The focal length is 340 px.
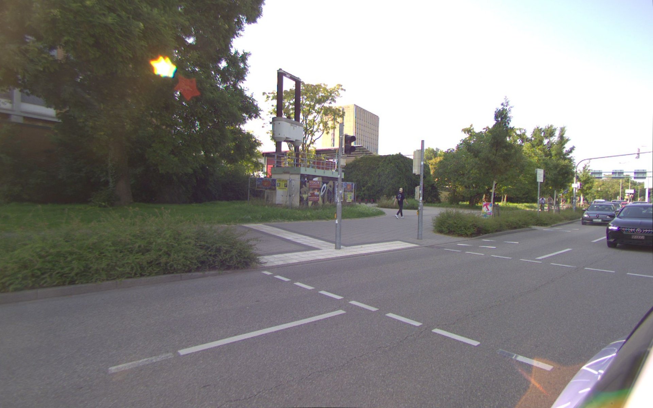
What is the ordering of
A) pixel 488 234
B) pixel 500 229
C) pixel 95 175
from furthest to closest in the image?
pixel 95 175, pixel 500 229, pixel 488 234

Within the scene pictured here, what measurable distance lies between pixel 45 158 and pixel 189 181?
29.8 ft

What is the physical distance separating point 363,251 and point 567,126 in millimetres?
23141

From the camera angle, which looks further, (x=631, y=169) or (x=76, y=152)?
(x=631, y=169)

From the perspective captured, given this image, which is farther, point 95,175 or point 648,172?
point 648,172

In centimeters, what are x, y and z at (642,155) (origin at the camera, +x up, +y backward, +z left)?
(362, -2841, -2699)

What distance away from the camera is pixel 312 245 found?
9881 millimetres

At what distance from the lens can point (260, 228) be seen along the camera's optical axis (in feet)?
41.4

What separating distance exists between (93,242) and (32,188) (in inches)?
689

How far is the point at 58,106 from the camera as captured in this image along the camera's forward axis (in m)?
9.74

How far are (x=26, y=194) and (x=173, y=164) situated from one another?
1098 cm

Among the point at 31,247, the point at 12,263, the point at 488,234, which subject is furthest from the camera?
the point at 488,234

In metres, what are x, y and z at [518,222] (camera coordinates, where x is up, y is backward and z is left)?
(-1.09, -16.68, -9.71)

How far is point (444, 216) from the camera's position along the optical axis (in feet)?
47.3

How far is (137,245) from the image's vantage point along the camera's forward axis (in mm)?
5701

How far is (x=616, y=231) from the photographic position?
10841 mm

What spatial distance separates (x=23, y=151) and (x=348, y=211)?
65.3 ft

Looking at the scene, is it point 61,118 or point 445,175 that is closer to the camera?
point 61,118

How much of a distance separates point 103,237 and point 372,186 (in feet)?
122

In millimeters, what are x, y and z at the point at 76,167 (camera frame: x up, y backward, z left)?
(1992, -21086, 15372)

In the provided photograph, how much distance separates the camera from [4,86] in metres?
5.14

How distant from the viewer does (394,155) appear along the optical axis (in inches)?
1597

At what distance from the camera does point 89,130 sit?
32.3ft
